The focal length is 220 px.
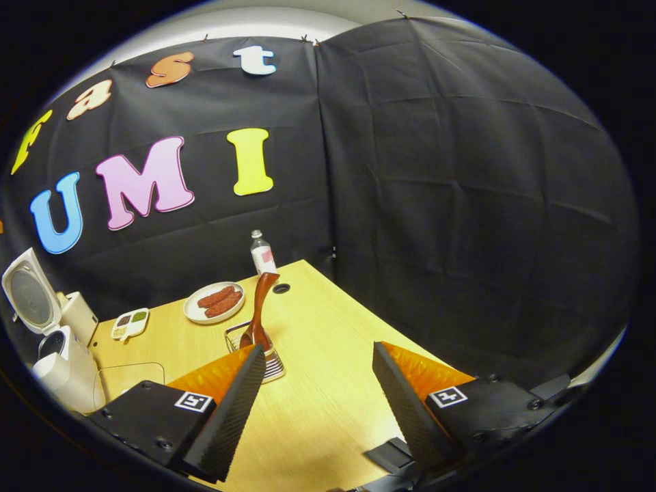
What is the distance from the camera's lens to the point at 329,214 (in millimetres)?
1103

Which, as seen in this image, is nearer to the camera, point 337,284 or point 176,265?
point 176,265

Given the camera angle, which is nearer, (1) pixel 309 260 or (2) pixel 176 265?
(2) pixel 176 265

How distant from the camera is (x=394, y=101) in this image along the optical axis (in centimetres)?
63.9

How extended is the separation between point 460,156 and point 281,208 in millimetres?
751

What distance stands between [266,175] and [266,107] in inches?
14.60

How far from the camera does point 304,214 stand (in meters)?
1.009

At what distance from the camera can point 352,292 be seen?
3.764 ft

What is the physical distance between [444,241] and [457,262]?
0.331 ft

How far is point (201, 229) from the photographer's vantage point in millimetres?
732

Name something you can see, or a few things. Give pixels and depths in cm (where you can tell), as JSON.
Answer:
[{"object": "open rice cooker", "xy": [52, 342]}, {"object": "white box", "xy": [79, 316]}, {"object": "wooden spoon", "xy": [257, 311]}, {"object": "bottle", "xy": [262, 253], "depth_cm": 64.9}, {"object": "yellow table", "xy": [322, 355], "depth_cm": 39.5}, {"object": "wire chopstick holder", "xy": [272, 358]}]

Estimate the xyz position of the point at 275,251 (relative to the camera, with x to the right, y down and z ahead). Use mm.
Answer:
(-236, 29, 957)

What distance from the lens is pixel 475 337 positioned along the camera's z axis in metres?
0.679

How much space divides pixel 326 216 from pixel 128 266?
0.946 m

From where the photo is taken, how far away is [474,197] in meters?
0.581

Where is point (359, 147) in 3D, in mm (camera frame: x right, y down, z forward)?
(140, -473, 841)

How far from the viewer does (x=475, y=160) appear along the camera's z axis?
529 millimetres

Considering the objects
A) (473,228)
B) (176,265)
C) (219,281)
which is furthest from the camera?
(219,281)
